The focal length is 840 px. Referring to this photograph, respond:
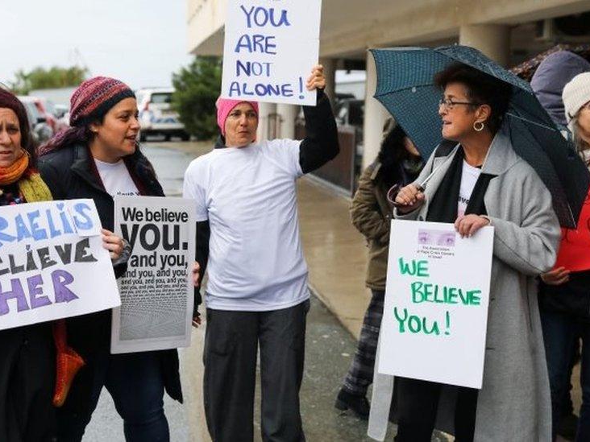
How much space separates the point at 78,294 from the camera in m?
2.77

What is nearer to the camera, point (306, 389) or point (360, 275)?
point (306, 389)

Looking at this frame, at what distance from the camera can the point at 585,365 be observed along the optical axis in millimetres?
3733

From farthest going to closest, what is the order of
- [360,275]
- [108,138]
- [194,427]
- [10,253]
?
[360,275] → [194,427] → [108,138] → [10,253]

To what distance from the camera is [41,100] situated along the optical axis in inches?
984

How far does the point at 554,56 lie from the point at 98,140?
2.29 m

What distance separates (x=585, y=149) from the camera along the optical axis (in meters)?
3.74

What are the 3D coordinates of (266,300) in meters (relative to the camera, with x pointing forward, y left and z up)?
(3.61, 0.12, -0.34)

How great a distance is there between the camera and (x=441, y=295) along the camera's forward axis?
2.98 m

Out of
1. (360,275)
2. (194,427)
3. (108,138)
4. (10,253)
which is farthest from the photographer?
(360,275)

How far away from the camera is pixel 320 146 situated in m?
3.58

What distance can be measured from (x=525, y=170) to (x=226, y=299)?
1378 mm

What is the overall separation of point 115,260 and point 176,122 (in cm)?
3007

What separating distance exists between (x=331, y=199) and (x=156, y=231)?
10835 mm

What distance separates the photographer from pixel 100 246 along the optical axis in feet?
9.40

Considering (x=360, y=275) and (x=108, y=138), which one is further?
(x=360, y=275)

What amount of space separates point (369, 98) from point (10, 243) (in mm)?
11365

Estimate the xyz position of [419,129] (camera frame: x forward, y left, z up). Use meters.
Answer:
(3.49, -0.51, 0.38)

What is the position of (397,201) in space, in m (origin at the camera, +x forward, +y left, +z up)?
(3.11, -0.38, 0.07)

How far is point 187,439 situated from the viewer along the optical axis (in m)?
4.41

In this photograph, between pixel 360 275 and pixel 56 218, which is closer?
pixel 56 218

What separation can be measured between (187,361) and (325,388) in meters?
1.12

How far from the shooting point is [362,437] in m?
4.42
